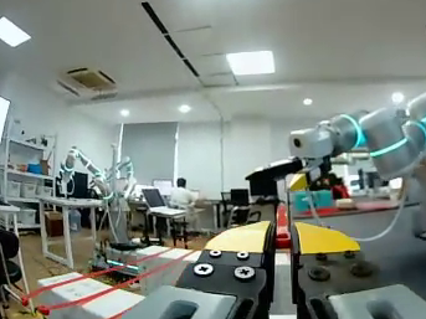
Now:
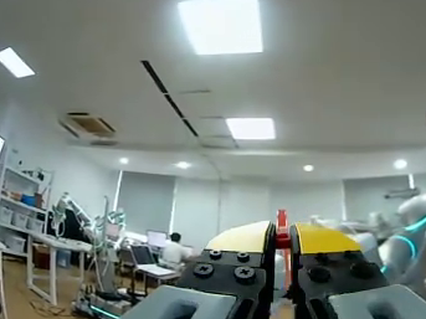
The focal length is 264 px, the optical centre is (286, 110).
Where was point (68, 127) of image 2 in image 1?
[68, 86]
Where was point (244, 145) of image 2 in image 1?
[244, 81]
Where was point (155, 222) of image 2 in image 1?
[160, 171]
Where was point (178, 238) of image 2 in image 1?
[183, 183]
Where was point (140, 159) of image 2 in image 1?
[141, 109]
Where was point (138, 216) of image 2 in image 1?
[143, 167]
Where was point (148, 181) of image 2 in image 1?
[150, 130]
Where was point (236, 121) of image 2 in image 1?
[237, 55]
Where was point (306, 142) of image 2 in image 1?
[305, 74]
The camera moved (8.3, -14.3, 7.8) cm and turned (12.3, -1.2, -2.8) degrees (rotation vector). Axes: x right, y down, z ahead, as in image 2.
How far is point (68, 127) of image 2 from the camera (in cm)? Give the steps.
Match in image 1: (68, 86)
Lens distortion: too large to triangulate
Depth by eye ≈ 337.2 cm
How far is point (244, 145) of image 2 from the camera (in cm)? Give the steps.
Match in image 1: (244, 81)
Lens distortion: small
Without the rotation = (244, 81) rotated by (-12.3, 1.2, 2.8) degrees = (250, 136)
Shift in y = 136 - 145 = -9 px, too small to triangulate
Depth by eye ≈ 400.1 cm
